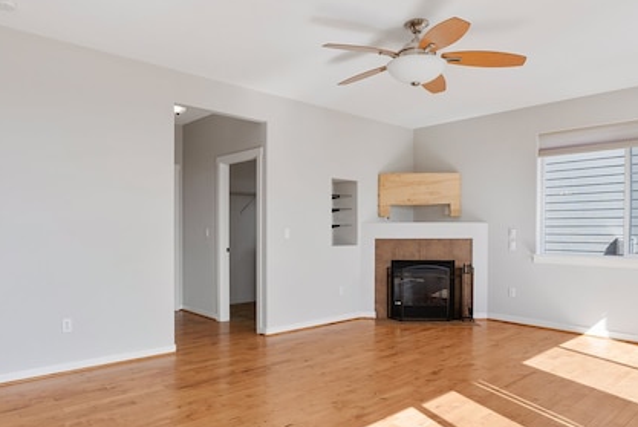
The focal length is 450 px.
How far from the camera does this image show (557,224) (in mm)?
5450

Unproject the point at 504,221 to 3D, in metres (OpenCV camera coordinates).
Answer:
(2.35, 0.10, 5.76)

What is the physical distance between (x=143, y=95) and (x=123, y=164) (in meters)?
0.66

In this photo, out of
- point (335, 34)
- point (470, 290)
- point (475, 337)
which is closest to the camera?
point (335, 34)

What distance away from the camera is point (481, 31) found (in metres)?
3.37

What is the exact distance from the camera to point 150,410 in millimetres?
2895

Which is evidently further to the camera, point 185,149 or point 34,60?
point 185,149

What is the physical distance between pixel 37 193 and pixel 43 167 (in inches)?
8.3

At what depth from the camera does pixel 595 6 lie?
3.01 meters

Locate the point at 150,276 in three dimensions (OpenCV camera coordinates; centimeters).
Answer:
(-155, 58, 414)

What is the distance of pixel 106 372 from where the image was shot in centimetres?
364

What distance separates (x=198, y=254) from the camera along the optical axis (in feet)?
19.4

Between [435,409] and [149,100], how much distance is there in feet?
11.4

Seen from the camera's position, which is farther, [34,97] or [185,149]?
[185,149]

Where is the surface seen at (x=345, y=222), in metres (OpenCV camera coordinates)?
(0.34, 0.13, 6.04)

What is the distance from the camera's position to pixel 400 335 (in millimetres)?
4966

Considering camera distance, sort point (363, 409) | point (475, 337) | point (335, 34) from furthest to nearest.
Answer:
1. point (475, 337)
2. point (335, 34)
3. point (363, 409)

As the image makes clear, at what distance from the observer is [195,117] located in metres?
5.85

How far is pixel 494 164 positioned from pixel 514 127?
0.50 metres

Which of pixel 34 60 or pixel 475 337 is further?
pixel 475 337

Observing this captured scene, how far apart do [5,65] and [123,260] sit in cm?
175

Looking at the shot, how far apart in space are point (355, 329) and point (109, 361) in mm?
2623

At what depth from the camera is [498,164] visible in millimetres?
5819
